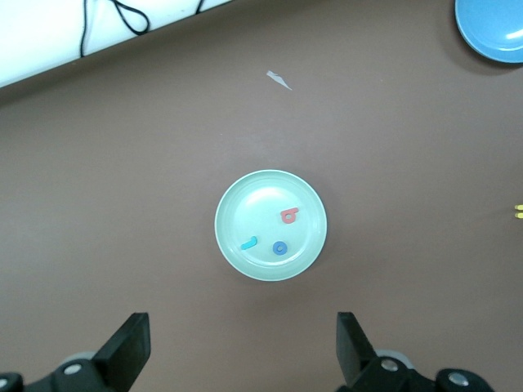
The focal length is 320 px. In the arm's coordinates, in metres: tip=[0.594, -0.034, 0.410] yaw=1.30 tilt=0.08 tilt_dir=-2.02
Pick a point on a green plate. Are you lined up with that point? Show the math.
Green plate: at (238, 201)
Where the gripper would land: (276, 216)
Gap right in the image: about -0.070 m
Gap up in the image: about 0.029 m
Image right, in the arm's axes = (cos(yaw), sin(yaw)) = (cos(1.30), sin(1.30)) = (0.267, 0.964)
Image up, in the arm's axes = (-sin(yaw), cos(yaw)) = (-0.964, 0.267)
Move = gap right * image right + gap up * image up = -0.070 * (0.267, 0.964) + 0.029 * (-0.964, 0.267) = (-0.047, -0.060) m
Goal = tip + move = (0.594, -0.034) + (-0.047, -0.060) = (0.547, -0.094) m
Distance to move = sqrt((-0.047)^2 + (-0.060)^2) = 0.076 m
Lined up (within 0.02 m)? 0.076 >= 0.02, so no
